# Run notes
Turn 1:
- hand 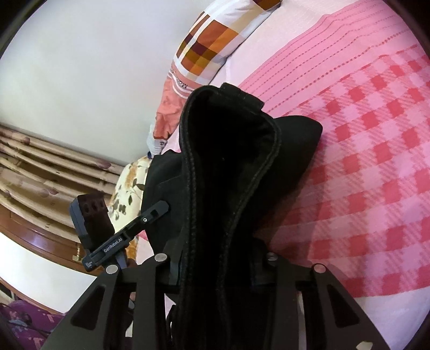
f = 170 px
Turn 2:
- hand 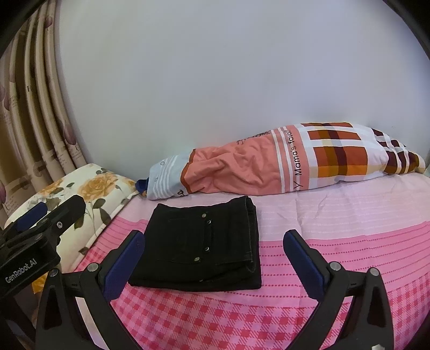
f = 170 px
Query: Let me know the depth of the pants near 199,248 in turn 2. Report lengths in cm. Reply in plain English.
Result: The distance between the camera and the pants near 199,248 in turn 2 comes out to 26.6 centimeters.
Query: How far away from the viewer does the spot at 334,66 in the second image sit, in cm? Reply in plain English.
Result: From the lens, the spot at 334,66 in the second image is about 28.3 centimeters away.
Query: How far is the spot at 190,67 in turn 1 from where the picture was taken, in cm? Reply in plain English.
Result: Measured from the camera, the spot at 190,67 in turn 1 is 35.5 centimeters away.
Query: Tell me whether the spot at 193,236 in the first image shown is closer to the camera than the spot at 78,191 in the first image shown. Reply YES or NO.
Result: YES
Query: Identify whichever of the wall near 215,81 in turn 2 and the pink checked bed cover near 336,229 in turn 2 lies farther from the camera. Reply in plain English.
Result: Given the wall near 215,81 in turn 2 and the pink checked bed cover near 336,229 in turn 2, the farther one from the lens is the wall.
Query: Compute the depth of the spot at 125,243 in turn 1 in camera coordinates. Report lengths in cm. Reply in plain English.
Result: The spot at 125,243 in turn 1 has a depth from the camera of 13.9 centimeters.
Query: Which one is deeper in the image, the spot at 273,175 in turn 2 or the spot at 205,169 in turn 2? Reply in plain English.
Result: Ranking the spot at 205,169 in turn 2 and the spot at 273,175 in turn 2 by depth, the farther comes out as the spot at 205,169 in turn 2.
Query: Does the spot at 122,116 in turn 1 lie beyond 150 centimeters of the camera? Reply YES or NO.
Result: NO
